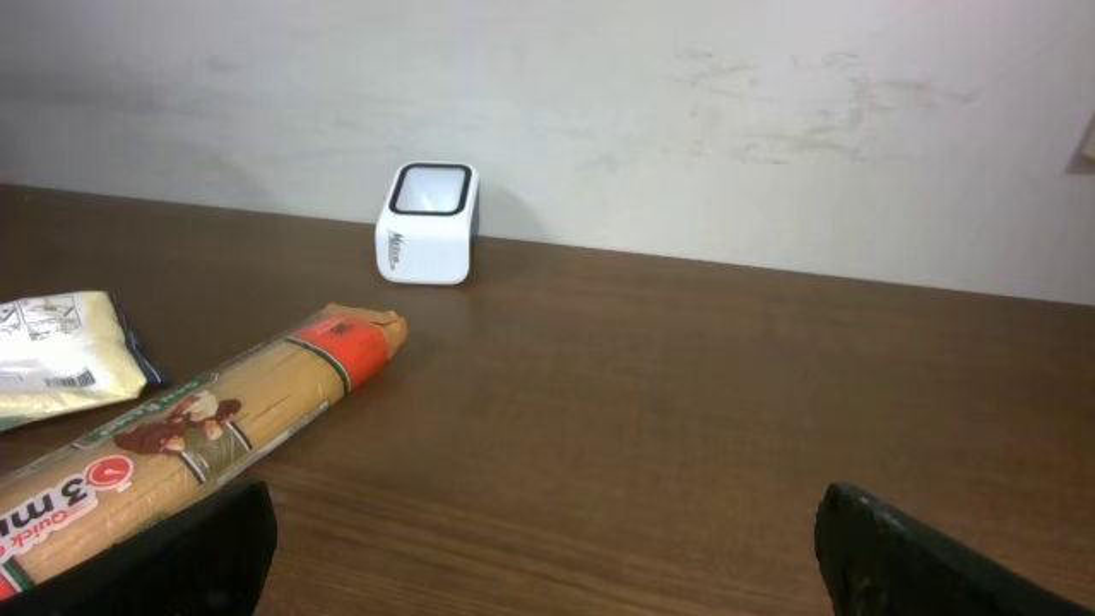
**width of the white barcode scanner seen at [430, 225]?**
approximately 9.0 centimetres

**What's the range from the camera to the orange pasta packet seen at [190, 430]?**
approximately 30.6 centimetres

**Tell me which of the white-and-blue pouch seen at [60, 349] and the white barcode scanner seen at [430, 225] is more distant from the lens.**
the white barcode scanner

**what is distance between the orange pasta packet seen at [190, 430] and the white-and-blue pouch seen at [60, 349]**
approximately 16.6 centimetres

